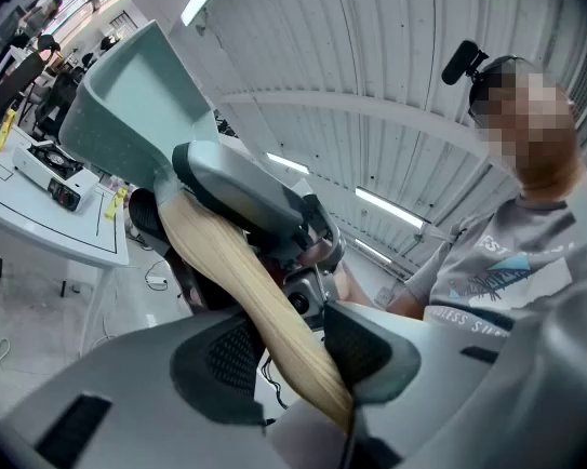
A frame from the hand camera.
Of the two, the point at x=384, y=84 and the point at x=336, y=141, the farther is the point at x=336, y=141.
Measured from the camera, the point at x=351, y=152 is 232 centimeters away.
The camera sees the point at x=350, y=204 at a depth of 391 centimeters.
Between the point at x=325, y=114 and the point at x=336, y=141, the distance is 49 centimeters.
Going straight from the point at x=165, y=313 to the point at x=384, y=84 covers 299 centimeters.
